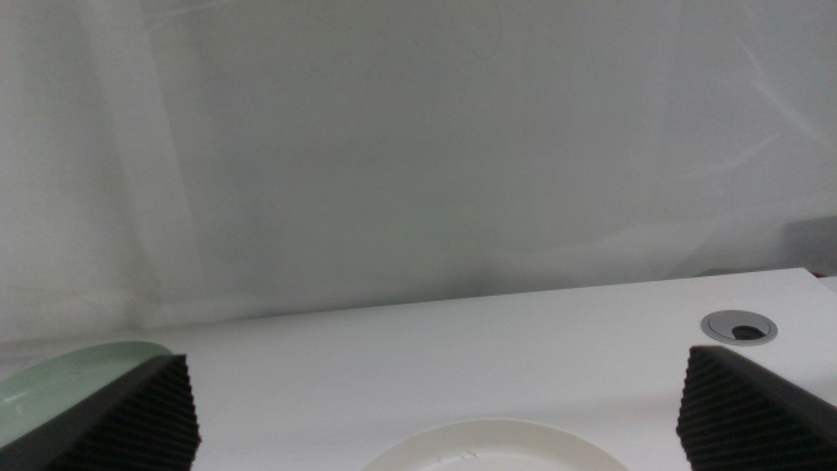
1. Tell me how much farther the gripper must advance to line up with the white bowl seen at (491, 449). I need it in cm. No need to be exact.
22 cm.
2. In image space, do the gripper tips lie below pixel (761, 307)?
Yes.
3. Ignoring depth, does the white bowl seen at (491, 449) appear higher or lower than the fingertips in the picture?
Lower.
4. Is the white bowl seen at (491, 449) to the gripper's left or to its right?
Right.
